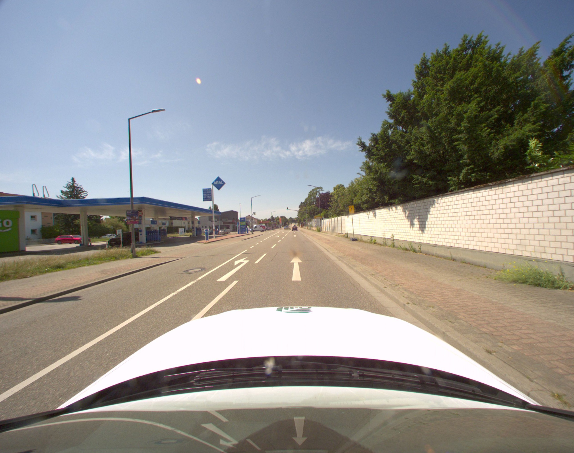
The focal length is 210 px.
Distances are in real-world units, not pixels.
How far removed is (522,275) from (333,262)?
515cm

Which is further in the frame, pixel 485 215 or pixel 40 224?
pixel 40 224

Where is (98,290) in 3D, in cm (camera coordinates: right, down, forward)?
(-546, 182, 608)

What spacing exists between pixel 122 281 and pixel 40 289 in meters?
1.91

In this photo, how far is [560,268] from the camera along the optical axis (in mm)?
4319

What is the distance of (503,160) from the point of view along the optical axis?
6.90m

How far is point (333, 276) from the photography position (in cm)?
634

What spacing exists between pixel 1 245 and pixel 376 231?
31382 mm

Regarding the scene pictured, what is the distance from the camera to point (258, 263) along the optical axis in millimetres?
8838

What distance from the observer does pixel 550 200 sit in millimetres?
4421

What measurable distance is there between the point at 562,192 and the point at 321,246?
1158cm

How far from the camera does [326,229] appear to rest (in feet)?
116

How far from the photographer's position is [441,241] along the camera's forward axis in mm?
7777

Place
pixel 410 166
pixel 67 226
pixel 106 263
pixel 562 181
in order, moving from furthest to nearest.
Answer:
pixel 67 226 > pixel 106 263 > pixel 410 166 > pixel 562 181

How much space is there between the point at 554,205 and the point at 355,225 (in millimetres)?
13841

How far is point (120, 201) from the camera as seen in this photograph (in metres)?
22.0

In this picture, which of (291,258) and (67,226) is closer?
(291,258)

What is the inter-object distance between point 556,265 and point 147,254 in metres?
18.1

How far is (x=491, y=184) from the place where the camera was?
18.7 ft

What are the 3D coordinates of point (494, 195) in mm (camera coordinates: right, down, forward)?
(5359, -779, 5653)

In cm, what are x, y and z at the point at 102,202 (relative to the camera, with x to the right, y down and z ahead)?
(-1938, -228, 2205)

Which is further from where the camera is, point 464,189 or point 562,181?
point 464,189

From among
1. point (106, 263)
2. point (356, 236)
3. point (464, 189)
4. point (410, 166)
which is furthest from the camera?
point (356, 236)
